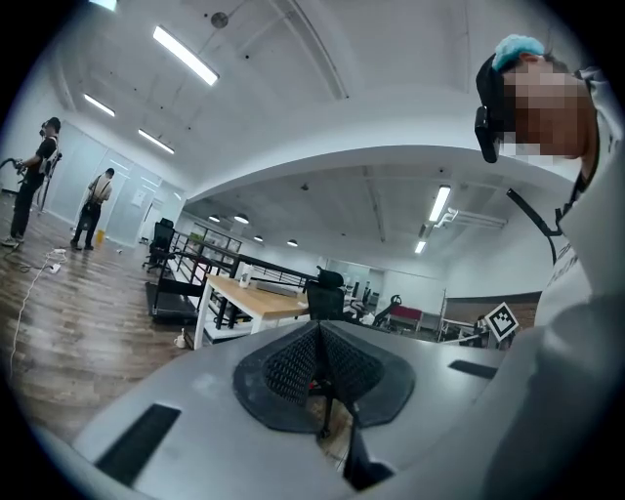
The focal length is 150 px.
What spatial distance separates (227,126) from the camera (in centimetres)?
244.2

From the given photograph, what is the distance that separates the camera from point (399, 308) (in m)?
4.724

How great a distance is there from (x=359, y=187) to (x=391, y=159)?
2.428 m

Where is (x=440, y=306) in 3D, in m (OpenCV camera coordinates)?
(4.513, 2.088, 4.158)

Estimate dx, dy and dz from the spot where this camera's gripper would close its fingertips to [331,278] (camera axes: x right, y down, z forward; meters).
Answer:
(0.143, 0.231, 1.234)

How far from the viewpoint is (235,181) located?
7.303 ft

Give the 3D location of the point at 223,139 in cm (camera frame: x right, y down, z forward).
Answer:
(-226.8, -269.4, 279.6)

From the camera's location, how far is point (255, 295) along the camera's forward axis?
1.045 metres

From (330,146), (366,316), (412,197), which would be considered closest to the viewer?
(330,146)

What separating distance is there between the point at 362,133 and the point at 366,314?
2.411 metres

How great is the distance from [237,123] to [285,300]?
140.07 inches

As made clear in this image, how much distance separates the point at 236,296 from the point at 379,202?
3.969 meters

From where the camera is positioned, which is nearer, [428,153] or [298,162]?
[428,153]

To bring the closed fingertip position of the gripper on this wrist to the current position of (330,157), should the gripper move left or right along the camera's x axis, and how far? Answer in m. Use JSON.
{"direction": "right", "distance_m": 0.140}

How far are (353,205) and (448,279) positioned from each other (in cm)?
452.5

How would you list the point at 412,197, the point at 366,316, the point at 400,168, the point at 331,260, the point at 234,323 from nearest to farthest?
the point at 234,323 → the point at 366,316 → the point at 400,168 → the point at 412,197 → the point at 331,260

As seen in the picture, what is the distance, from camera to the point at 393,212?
154.43 inches

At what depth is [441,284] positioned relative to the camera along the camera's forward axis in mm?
4372

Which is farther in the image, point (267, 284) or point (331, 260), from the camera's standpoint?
point (331, 260)

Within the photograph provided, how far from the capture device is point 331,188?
3798 mm

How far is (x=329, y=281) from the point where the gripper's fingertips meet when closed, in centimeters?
124.4

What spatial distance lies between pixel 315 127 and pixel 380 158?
3.622 feet

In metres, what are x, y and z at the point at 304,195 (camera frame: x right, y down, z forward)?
(-0.349, -1.666, 4.520)

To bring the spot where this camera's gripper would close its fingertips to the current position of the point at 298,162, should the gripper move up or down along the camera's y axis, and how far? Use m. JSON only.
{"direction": "up", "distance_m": 0.997}

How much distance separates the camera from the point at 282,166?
5.300ft

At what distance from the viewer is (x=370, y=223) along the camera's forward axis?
484.4cm

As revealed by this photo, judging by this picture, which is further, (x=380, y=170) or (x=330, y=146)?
(x=380, y=170)
